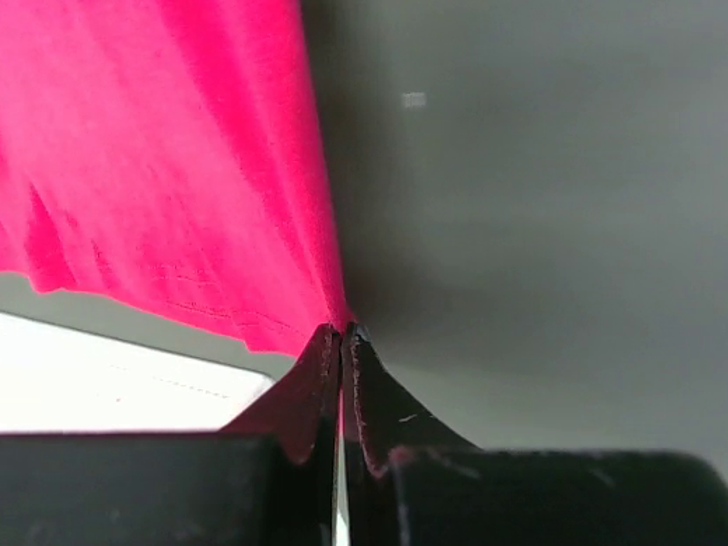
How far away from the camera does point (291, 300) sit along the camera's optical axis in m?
0.193

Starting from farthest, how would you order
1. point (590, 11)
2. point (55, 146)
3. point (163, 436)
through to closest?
1. point (55, 146)
2. point (590, 11)
3. point (163, 436)

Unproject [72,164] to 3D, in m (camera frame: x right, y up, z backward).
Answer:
(-0.117, 0.043, -0.212)

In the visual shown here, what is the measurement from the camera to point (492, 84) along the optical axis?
0.135 meters

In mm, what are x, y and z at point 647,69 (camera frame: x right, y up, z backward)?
(60, 43, -117)

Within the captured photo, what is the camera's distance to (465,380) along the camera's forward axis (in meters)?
0.206

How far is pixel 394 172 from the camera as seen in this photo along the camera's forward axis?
6.50 inches

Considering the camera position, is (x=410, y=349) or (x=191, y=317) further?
(x=191, y=317)

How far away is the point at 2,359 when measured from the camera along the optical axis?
37.8 centimetres

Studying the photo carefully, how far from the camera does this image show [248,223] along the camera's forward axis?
0.593 feet

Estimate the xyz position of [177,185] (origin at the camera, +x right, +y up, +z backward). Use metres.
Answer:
(-0.065, 0.031, -0.188)

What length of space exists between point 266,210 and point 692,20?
118mm

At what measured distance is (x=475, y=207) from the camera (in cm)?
15.9

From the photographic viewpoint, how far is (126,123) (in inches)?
7.11

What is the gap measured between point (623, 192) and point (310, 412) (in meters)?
0.096

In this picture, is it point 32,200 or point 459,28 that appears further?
point 32,200

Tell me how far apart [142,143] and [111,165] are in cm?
2.6

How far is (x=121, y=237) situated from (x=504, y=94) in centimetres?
16.8

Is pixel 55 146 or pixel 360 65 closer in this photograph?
pixel 360 65

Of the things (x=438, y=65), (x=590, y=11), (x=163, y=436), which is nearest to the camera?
(x=163, y=436)

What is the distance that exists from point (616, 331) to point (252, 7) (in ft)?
0.434

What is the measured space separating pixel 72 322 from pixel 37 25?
255 millimetres

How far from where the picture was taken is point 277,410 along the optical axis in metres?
0.089
